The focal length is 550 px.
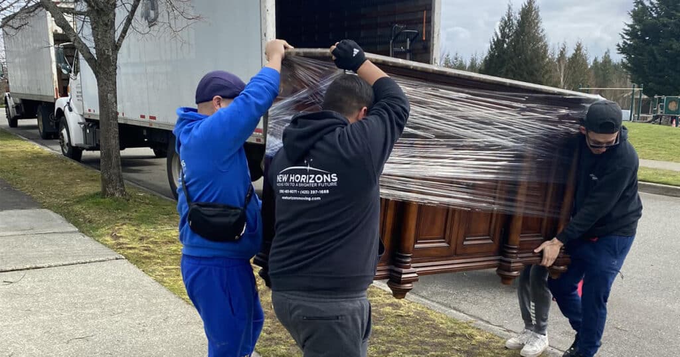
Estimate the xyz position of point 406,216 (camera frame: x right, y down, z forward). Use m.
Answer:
(0.32, 0.19, 2.71)

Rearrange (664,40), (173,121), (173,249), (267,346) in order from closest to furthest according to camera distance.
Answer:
(267,346)
(173,249)
(173,121)
(664,40)

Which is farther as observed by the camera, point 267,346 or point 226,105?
point 267,346

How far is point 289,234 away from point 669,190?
10.3 metres

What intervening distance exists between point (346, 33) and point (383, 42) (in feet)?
2.47

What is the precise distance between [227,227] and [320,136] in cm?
60

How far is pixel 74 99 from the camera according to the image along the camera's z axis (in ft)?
37.6

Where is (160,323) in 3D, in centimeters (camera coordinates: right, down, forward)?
(-125, 101, 386)

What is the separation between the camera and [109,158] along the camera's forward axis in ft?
24.8

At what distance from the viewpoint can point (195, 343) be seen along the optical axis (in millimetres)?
3590

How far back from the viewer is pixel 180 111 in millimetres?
2430

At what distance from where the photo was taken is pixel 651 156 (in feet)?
49.4

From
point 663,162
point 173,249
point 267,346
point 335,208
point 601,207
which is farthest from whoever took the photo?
point 663,162

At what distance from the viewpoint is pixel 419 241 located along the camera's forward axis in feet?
9.24

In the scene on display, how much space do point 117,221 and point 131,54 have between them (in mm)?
3559

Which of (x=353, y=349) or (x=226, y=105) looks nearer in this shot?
(x=353, y=349)

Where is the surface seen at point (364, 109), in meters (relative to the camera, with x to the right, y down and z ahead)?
(0.09, -0.26, 2.05)

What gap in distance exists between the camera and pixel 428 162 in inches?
106

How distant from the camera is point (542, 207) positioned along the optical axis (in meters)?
3.13

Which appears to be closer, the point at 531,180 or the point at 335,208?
the point at 335,208

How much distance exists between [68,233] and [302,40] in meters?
4.56

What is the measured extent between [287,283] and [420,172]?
38.4 inches

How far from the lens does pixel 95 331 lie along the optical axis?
371 cm
